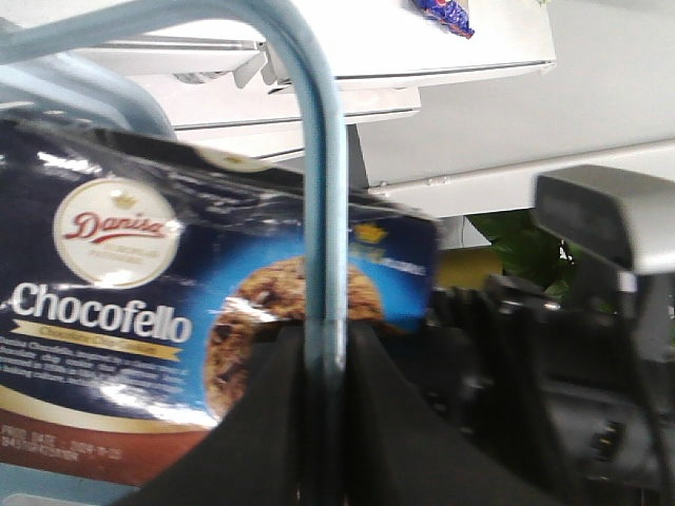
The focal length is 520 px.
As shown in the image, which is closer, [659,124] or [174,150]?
[174,150]

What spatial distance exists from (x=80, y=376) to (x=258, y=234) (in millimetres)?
70

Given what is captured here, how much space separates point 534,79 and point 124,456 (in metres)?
1.174

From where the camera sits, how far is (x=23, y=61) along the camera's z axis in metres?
0.167

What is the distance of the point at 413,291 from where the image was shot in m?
0.172

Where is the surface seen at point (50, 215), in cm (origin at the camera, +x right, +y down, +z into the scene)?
(-8.0, -0.5, 15.2)

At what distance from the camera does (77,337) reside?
0.158 m

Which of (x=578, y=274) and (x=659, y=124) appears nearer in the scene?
(x=578, y=274)

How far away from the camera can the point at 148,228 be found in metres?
0.155

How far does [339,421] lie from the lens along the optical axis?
10.4 centimetres

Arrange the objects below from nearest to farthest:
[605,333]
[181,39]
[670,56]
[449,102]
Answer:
[605,333]
[181,39]
[670,56]
[449,102]

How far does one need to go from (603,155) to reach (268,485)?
4.020 ft

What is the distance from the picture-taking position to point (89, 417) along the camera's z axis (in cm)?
16.2

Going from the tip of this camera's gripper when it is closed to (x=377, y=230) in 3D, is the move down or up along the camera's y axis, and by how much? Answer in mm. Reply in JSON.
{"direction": "up", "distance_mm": 30}

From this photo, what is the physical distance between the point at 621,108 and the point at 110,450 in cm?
117.5

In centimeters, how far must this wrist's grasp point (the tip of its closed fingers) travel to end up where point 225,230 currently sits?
5.8

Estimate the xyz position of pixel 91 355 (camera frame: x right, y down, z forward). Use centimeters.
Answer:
(-7.2, 3.8, 16.0)

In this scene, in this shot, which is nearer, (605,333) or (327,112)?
(327,112)

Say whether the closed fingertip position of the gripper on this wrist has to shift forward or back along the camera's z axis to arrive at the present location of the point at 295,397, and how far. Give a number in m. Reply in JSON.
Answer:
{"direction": "back", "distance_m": 0.031}

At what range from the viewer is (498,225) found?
153.0cm

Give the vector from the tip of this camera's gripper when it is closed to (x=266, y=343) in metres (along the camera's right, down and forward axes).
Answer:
(-0.020, 0.007, 0.050)

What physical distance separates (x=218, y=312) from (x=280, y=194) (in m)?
0.042

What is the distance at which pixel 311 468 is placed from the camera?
0.095 m

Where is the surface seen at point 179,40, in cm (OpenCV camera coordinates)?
(-9.1, -11.8, 32.4)

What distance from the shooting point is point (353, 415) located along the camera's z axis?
0.100m

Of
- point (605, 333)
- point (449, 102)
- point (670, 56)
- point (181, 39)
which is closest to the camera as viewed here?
point (605, 333)

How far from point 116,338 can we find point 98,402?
0.021 metres
